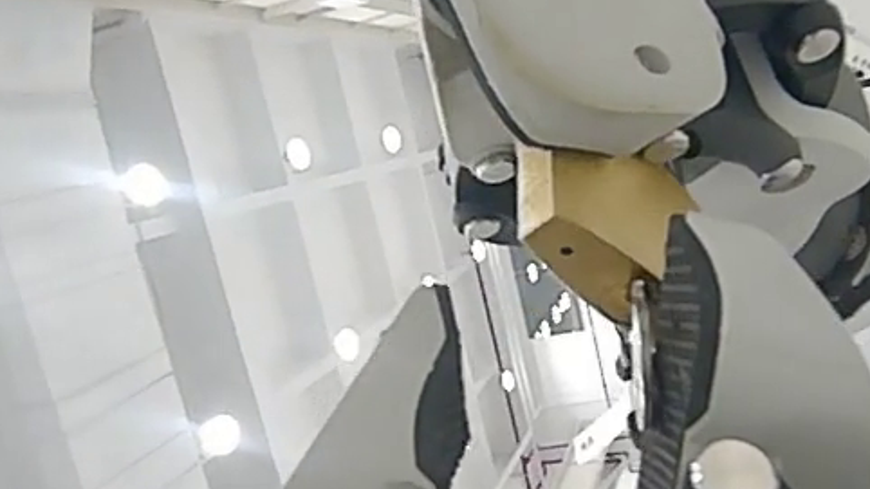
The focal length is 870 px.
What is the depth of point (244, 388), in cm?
535.1
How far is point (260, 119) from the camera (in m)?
5.937
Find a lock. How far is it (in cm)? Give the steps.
Location: (601, 222)
Edge pixels: (552, 272), (631, 158)
Apparent size = √((631 - 552)² + (272 - 158)²) = 139 px
True size ≈ 2.9 cm
Distance from the camera = focal length · true size / apparent size = 870 · 2.9 / 139 = 18.2 cm
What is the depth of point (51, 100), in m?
4.245
